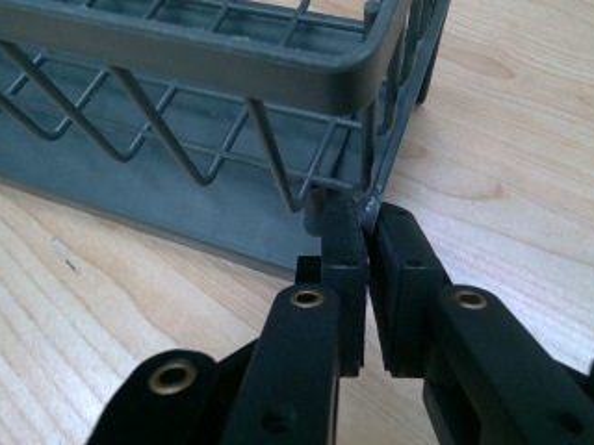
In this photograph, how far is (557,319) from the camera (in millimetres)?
127

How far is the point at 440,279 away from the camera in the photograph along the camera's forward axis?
0.240 feet

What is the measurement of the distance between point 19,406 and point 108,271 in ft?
0.166

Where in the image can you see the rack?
(216,56)

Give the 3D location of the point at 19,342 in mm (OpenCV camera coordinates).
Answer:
(-99, 43, 152)

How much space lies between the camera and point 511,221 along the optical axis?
0.143 metres

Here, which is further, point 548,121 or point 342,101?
point 548,121

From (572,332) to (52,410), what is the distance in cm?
17.3

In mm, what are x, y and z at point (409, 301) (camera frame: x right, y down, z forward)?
(21, 15, 75)

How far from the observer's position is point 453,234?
14.4 cm

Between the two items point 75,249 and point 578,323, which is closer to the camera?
point 578,323

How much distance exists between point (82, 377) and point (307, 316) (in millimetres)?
113

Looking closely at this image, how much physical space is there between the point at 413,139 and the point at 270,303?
0.088m

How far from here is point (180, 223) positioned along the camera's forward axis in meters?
0.154

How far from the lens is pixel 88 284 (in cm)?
15.8

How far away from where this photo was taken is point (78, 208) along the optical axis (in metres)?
0.171

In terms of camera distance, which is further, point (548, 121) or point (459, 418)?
point (548, 121)

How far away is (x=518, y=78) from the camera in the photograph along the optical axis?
0.170 m
